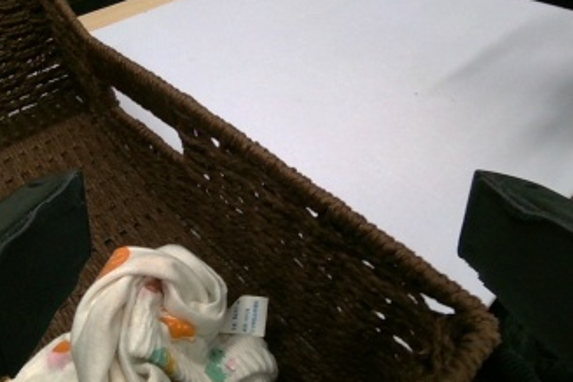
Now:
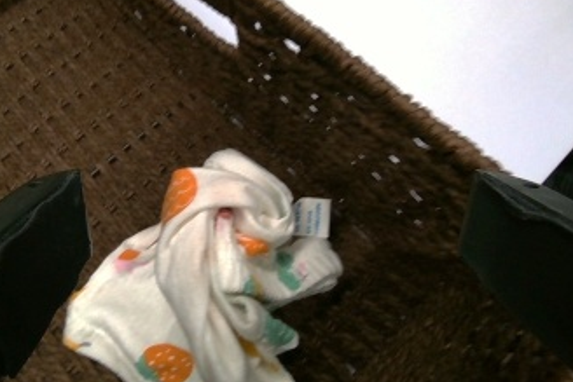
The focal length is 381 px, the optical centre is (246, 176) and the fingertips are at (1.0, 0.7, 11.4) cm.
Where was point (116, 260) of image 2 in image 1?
[49, 353]
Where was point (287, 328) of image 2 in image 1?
out of view
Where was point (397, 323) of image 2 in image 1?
out of view
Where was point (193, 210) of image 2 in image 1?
[117, 274]
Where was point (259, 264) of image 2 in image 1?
[185, 352]
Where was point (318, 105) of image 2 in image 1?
[242, 195]
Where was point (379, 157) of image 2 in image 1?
[291, 236]
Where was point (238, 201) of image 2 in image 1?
[163, 273]
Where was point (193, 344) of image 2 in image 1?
out of view
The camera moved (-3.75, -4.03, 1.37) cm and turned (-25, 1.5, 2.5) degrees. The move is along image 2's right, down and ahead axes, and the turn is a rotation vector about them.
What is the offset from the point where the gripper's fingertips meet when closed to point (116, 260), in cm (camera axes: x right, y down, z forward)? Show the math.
In image 1: (49, 353)
Lens distortion: small
With the camera's turn undone = (49, 353) rotated by (25, -1.5, -2.5) degrees = (60, 184)
Disparity in y = 184 - 260 = -76 px
Pixels from centre = 184 - 176 = 8 px
Depth = (focal length * move down - pixels from centre * move ahead) / disparity = (381 * (-4.03) - 8 * 1.37) / (-76) = (-1535.43 - 10.96) / (-76) = -1546.39 / (-76) = 20.3 cm
Right of the camera = (x - centre x) * depth / focal length = (116 - 246) * 20.3 / 381 = -6.9 cm
Down from the camera = (y - centre y) * depth / focal length = (260 - 176) * 20.3 / 381 = 4.5 cm
From the fingertips = (right, down, depth) - fingertips = (-6.9, 4.5, 20.3) - (1.0, 0.7, 11.4) = (-7.9, 3.8, 8.9) cm
Between the fingers? no
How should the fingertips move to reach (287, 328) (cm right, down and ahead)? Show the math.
In image 1: out of view, so can't triangulate
Depth: about 15.9 cm
Right of the camera = (x - centre x) * depth / focal length = (287 - 246) * 15.9 / 381 = 1.7 cm
Down from the camera = (y - centre y) * depth / focal length = (328 - 176) * 15.9 / 381 = 6.3 cm
From the fingertips = (right, down, depth) - fingertips = (1.7, 6.3, 15.9) - (1.0, 0.7, 11.4) = (0.7, 5.6, 4.5) cm
Between the fingers? no
